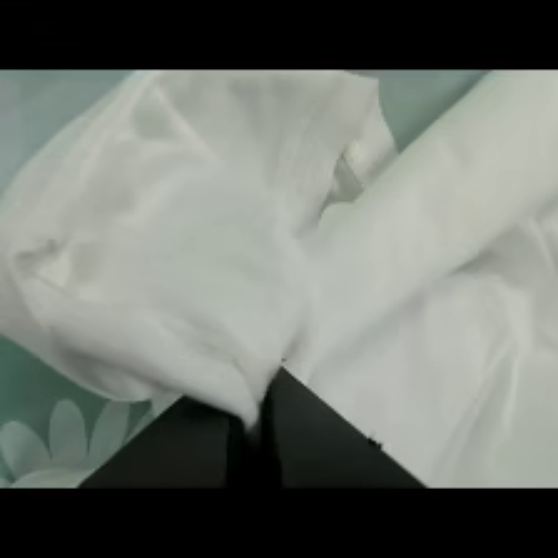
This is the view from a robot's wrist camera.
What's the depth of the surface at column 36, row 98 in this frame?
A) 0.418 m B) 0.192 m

B) 0.192 m

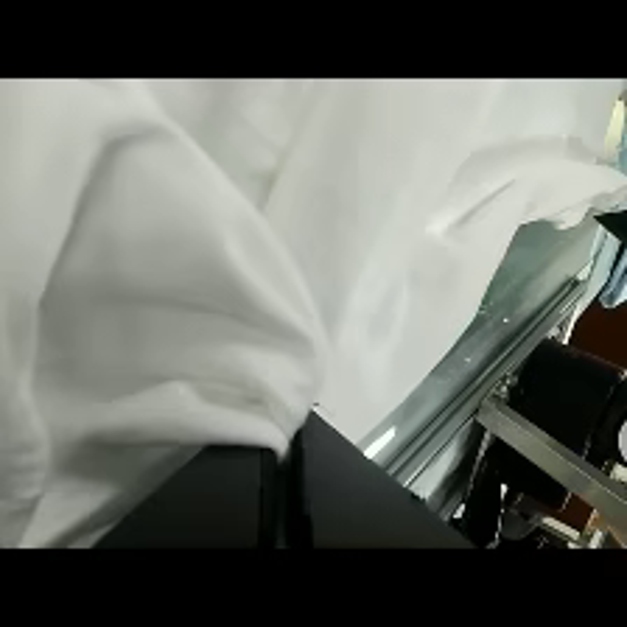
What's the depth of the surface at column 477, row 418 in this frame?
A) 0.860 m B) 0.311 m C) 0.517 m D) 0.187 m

C) 0.517 m

